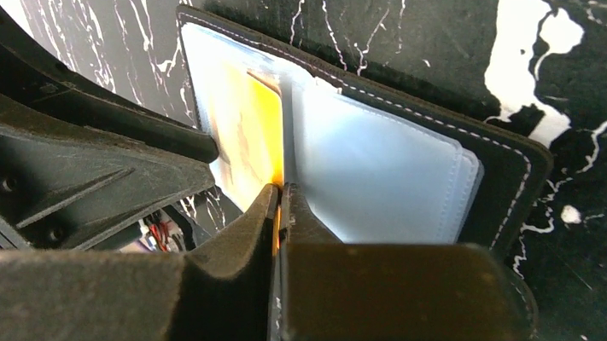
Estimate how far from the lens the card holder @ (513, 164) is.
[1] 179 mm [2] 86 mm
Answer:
2
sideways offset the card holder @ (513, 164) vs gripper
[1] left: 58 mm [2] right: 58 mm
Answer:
2
